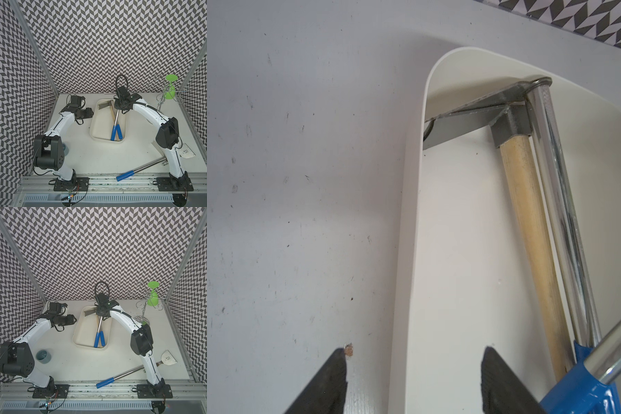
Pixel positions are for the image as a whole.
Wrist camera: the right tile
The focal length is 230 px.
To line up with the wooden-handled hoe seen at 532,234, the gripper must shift right.
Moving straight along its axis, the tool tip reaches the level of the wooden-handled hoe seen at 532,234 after 151 mm.
